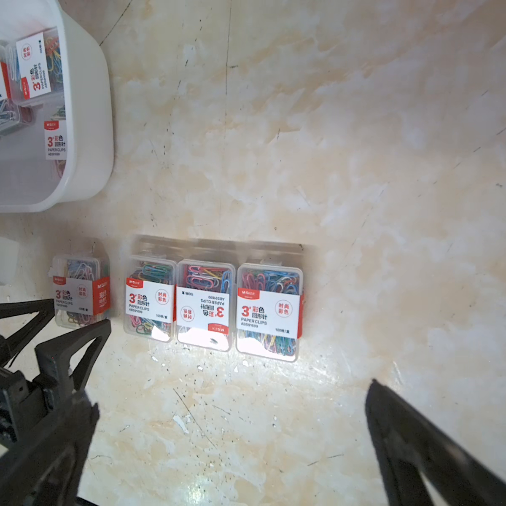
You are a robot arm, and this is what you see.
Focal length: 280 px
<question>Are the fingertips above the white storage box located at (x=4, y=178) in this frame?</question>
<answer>no</answer>
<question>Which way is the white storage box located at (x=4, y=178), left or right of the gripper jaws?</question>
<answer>left</answer>
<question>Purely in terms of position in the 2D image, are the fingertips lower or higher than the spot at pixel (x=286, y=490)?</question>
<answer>higher</answer>
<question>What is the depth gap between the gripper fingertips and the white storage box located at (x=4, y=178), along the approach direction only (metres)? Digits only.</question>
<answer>0.249</answer>
